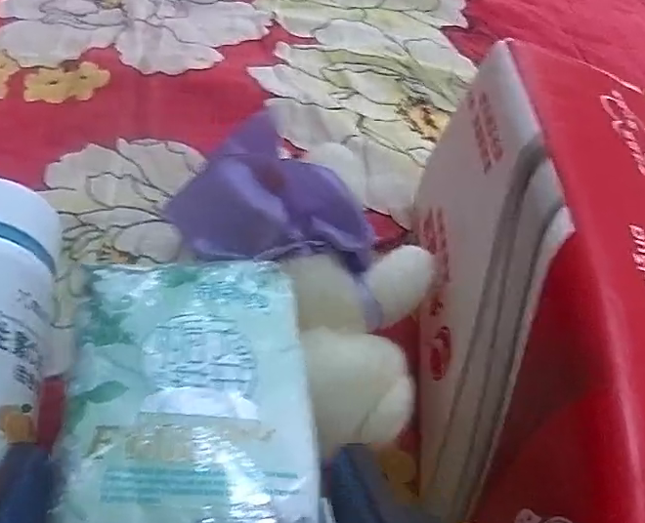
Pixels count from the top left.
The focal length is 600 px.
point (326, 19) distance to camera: 13.0 in
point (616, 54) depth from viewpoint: 15.6 in
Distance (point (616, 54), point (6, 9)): 16.3 in
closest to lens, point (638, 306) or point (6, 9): point (638, 306)
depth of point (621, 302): 4.8 in
